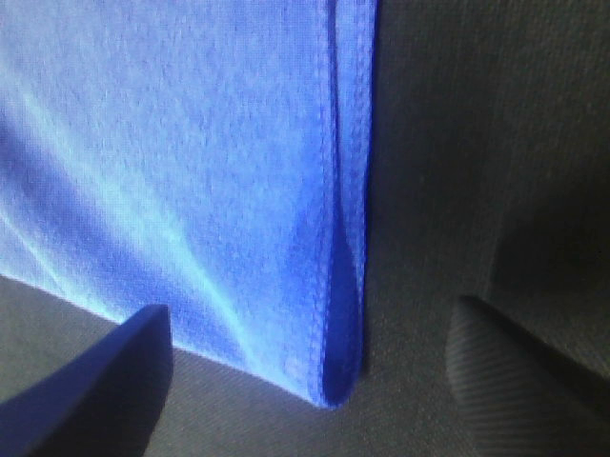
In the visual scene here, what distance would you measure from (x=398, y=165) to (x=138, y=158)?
101mm

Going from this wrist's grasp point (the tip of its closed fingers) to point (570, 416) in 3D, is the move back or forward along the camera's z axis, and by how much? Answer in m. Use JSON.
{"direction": "back", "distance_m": 0.050}

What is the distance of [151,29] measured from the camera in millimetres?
158

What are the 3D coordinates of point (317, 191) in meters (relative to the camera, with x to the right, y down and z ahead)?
(0.004, -0.006, 0.149)

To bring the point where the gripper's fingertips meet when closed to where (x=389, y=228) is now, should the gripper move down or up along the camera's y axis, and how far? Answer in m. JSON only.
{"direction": "up", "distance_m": 0.026}

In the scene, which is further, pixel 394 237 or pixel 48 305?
pixel 48 305

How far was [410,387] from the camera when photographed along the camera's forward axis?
0.160 meters

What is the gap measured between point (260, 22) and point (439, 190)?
71 mm

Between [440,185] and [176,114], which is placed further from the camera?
[176,114]

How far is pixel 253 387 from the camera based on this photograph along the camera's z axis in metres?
0.198

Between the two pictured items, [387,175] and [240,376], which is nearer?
[387,175]

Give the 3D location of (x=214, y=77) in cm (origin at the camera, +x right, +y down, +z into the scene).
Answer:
(-2.9, -4.3, 15.4)

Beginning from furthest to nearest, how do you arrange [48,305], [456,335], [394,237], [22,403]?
[48,305] → [394,237] → [456,335] → [22,403]

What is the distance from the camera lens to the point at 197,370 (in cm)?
21.2

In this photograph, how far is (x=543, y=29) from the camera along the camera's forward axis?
0.364 ft

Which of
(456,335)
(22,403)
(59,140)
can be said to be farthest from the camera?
(59,140)

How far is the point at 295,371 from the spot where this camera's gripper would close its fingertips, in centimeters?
5.3

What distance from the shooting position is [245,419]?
20.5 cm

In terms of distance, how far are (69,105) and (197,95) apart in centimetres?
6.5

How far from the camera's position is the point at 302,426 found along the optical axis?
189 millimetres

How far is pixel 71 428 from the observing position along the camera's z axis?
0.236 feet

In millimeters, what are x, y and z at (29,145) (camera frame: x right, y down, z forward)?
(-119, -29, 207)

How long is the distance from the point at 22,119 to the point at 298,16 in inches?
5.45

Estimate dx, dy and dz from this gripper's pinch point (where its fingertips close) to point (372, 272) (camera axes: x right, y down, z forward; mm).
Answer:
(21, -12, 33)

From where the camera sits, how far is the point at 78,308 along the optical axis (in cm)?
24.1

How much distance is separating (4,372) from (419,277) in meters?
0.283

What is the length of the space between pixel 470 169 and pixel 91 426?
0.105 meters
